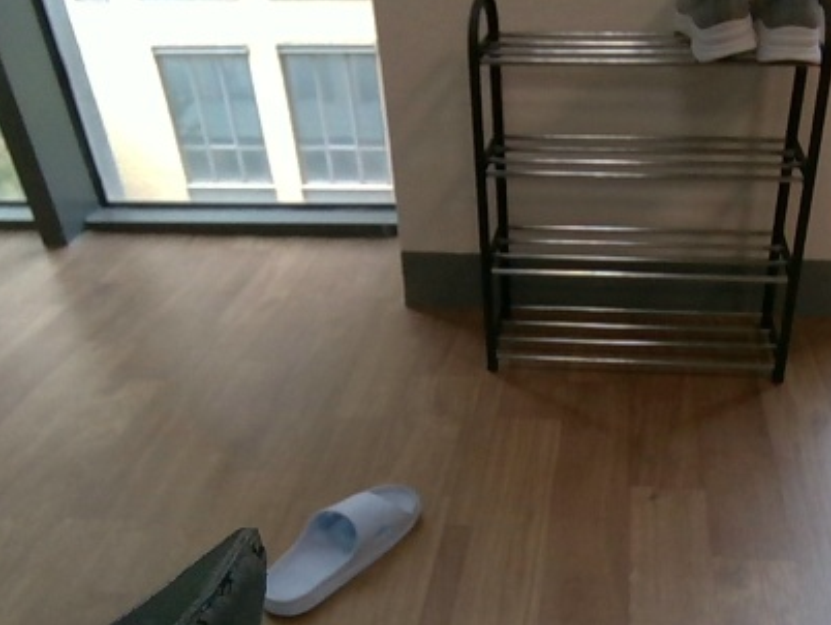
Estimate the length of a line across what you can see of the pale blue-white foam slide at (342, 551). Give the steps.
Actual size ≈ 8.6 cm
Endpoints: (315, 516), (358, 572)
Size in pixels = sqrt((358 - 315)^2 + (572 - 516)^2) = 71 px
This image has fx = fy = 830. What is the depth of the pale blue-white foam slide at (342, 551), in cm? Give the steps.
Depth = focal length * actual size / size in pixels = 830 * 8.6 / 71 = 100.5 cm
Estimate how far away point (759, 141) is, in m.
1.34
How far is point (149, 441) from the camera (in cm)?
117.3
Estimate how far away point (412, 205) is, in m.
1.45
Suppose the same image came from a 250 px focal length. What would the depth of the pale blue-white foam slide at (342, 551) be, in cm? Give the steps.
Depth = focal length * actual size / size in pixels = 250 * 8.6 / 71 = 30.3 cm
